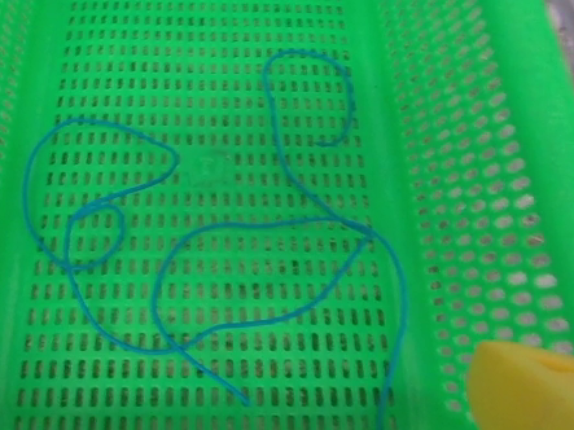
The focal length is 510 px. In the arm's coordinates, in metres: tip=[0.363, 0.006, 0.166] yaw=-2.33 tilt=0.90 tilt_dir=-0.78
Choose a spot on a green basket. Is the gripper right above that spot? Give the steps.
Green basket: at (472, 126)
Where the gripper would land: (211, 403)
Offset right in the image ≈ 0.112 m
Offset up in the image ≈ 0.103 m
Image right, in the arm's axes = (cos(yaw), sin(yaw)) = (cos(-2.33), sin(-2.33)) = (-0.688, -0.725)
Image up, in the arm's axes = (-sin(yaw), cos(yaw)) = (0.725, -0.688)
Move = offset right × image right + offset up × image up = 0.112 × (-0.688, -0.725) + 0.103 × (0.725, -0.688) = (-0.002, -0.152) m
New position = tip + move = (0.363, 0.006) + (-0.002, -0.152) = (0.361, -0.146) m
Length of the move = √((-0.002)² + (-0.152)²) = 0.152 m
Lined up (within 0.02 m)? 0.152 ≥ 0.02, so no
